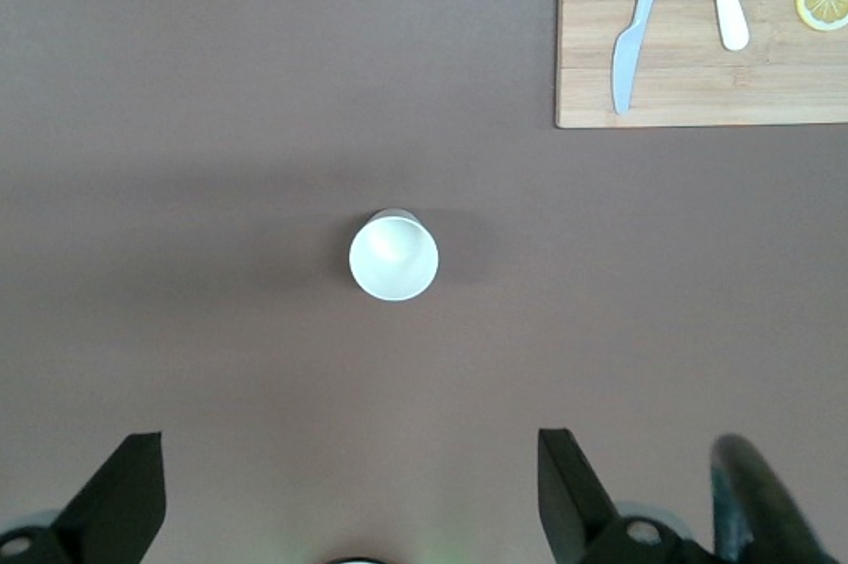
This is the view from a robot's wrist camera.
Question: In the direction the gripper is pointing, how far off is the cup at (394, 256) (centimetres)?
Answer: 40.7

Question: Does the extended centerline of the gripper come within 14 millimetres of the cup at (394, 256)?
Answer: no

